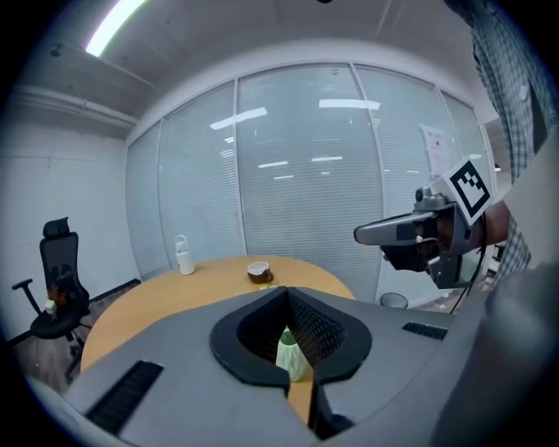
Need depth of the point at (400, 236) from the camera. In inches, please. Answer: ~4.9 inches
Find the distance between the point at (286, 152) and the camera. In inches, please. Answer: ~35.2 inches
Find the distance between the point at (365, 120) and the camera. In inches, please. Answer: ~29.8 inches
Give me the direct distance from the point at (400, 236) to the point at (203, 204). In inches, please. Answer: ~49.6 inches
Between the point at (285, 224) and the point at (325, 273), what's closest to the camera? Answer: The point at (325, 273)
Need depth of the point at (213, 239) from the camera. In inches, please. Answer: ~42.3 inches
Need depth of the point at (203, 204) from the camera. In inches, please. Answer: ~41.4 inches
